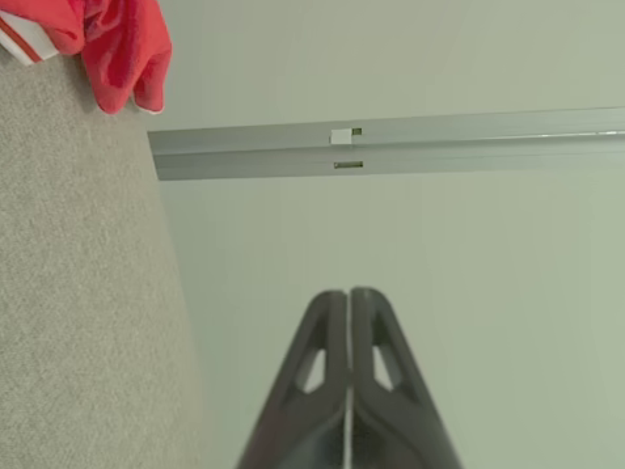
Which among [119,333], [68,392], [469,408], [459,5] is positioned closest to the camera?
[68,392]

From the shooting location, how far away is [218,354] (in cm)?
94.1

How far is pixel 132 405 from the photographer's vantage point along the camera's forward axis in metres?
0.360

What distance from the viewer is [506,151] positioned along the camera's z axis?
0.762 metres

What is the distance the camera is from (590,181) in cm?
77.1

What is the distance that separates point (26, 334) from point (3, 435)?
4.1 cm

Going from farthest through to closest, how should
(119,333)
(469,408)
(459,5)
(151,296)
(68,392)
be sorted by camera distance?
(469,408) → (459,5) → (151,296) → (119,333) → (68,392)

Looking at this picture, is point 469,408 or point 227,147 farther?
point 469,408

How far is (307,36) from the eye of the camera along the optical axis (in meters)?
0.709

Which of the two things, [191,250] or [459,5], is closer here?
[459,5]

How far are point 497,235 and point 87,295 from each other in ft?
2.016

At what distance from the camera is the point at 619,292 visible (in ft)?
2.766

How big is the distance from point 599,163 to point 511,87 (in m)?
0.149

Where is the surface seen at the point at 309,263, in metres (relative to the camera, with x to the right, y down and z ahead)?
(-0.003, 0.040, 0.860)

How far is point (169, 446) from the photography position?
1.379ft

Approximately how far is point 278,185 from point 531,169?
0.310m

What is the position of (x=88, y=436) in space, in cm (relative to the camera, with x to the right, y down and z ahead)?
(-10.8, 9.8, 30.3)

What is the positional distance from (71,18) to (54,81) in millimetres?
59

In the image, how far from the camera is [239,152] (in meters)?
0.786

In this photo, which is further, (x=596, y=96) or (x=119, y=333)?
(x=596, y=96)

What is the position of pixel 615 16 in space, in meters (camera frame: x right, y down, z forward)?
(0.320, -0.231, 0.677)

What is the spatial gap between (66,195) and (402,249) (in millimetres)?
591

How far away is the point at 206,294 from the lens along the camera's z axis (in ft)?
2.931
